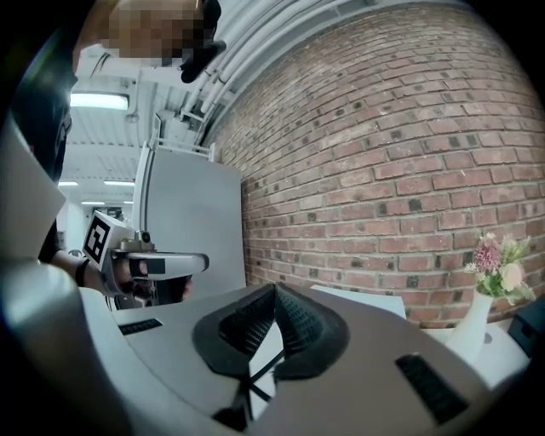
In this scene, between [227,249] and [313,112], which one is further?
[227,249]

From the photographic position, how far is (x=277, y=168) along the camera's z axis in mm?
680

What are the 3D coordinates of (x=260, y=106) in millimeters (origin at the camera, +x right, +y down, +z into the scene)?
(-113, -868, 814)

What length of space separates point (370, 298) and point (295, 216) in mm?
437

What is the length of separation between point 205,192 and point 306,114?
0.662 metres

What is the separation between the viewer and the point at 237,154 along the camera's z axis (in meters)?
1.005

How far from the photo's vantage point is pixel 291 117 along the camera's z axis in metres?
0.608

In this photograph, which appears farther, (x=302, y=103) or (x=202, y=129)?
(x=202, y=129)

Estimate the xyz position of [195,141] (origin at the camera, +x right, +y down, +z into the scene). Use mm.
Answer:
(-1287, -1246, 1717)

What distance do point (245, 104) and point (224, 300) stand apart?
147.9 cm

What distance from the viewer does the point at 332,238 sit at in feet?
1.547

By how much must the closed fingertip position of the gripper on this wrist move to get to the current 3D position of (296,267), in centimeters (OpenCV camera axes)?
(11.1, 18.1, 47.6)

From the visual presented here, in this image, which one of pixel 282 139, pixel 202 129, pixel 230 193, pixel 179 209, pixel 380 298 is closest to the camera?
pixel 380 298

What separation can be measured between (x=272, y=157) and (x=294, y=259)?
22.29 inches

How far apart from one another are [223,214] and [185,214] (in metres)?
0.209

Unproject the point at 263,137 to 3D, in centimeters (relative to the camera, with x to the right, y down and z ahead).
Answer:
(-7.4, -53.6, 76.9)

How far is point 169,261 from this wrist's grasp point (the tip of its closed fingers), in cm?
12.7

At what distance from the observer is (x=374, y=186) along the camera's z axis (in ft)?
1.199

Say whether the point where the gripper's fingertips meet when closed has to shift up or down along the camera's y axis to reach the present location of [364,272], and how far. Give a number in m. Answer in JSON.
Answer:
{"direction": "down", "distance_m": 0.136}

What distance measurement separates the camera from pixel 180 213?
1.729 ft

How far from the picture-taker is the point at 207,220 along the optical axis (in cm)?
62.8

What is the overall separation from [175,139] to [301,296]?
2654 mm

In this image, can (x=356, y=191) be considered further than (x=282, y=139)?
No

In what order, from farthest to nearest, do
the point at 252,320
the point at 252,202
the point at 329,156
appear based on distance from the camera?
the point at 252,202, the point at 329,156, the point at 252,320

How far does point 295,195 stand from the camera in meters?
0.596

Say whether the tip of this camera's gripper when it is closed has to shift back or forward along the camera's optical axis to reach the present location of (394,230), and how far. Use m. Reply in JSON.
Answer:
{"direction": "forward", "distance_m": 0.215}

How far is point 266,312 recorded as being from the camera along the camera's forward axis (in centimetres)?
9.1
